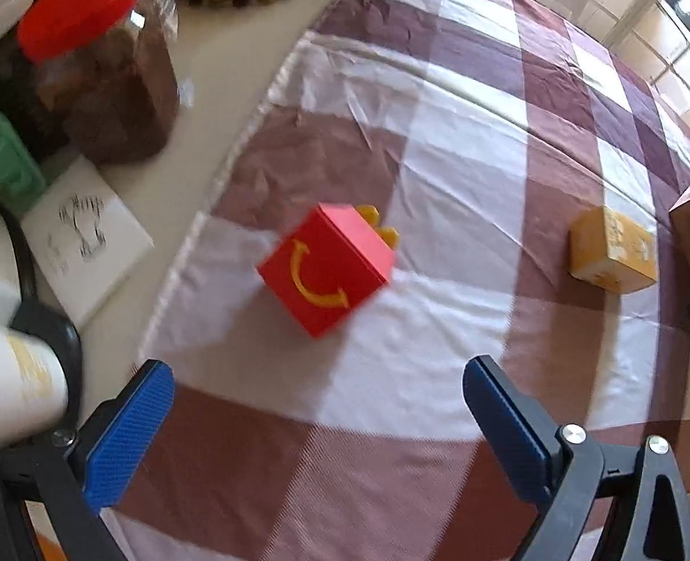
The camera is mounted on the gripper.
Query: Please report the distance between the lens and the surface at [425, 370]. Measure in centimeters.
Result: about 20.8 centimeters
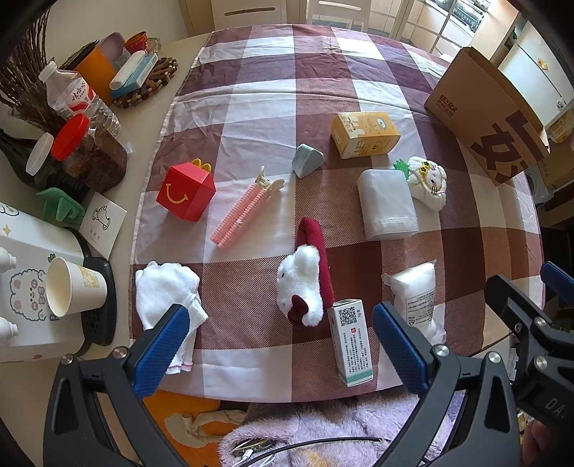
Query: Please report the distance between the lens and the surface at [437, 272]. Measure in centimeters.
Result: about 24.0 centimeters
